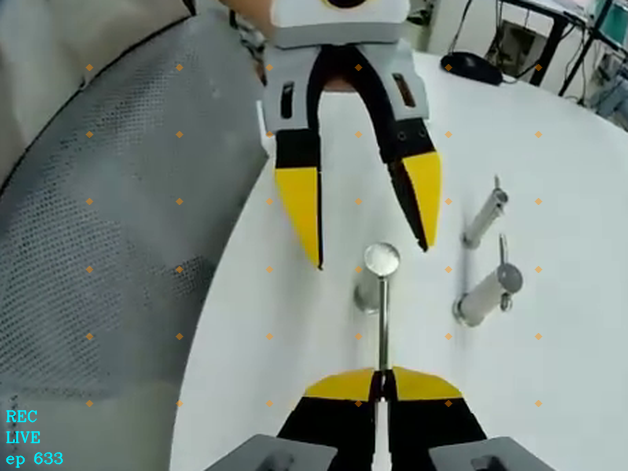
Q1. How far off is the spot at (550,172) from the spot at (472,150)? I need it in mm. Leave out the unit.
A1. 111

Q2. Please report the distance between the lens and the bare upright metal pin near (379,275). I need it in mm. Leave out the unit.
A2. 145

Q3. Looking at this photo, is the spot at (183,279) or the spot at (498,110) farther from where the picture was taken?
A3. spot at (498,110)

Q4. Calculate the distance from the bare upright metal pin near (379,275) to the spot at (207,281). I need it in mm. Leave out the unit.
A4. 202

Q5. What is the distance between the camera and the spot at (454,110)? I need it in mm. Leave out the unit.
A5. 325

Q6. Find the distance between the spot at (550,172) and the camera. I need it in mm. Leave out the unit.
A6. 262

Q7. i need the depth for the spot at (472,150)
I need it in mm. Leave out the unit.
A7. 282

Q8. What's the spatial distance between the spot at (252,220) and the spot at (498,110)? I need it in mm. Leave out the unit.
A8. 362

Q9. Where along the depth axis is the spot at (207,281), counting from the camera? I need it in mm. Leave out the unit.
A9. 285

